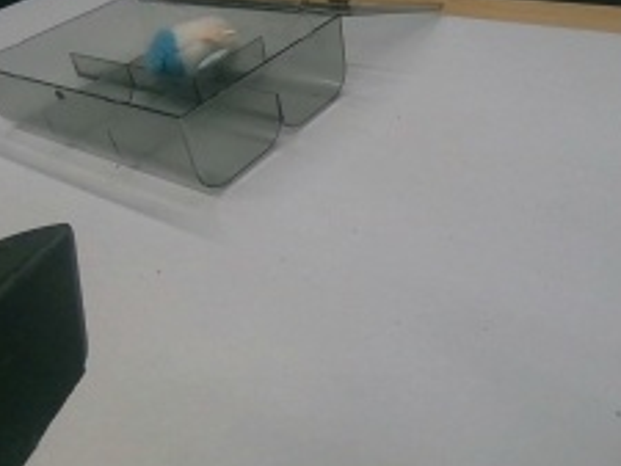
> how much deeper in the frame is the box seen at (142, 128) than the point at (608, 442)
The depth gap between the point at (608, 442) and the farther box seen at (142, 128) is 11.3 cm.
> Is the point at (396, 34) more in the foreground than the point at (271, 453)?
no
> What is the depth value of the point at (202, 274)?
The camera sees the point at (202, 274) at a depth of 23.8 cm.
